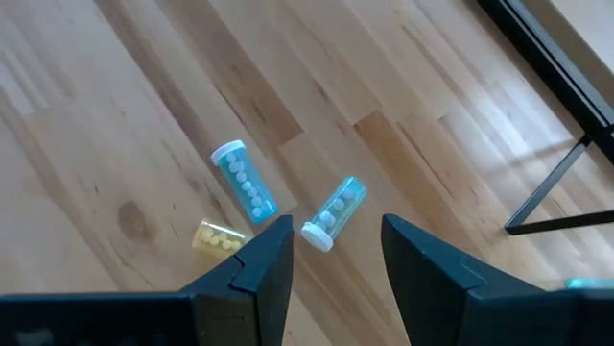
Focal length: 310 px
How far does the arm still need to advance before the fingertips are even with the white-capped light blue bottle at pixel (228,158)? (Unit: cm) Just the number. 13.4
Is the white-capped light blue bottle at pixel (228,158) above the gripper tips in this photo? yes
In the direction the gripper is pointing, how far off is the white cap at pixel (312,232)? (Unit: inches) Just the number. 4.3
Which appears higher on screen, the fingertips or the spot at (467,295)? the fingertips
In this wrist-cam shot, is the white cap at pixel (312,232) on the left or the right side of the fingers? left
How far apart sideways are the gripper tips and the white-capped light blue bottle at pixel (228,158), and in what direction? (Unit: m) 0.076 to the left
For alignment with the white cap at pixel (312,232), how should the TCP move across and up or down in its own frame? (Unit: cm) 1.2 to the left / 6.8 down
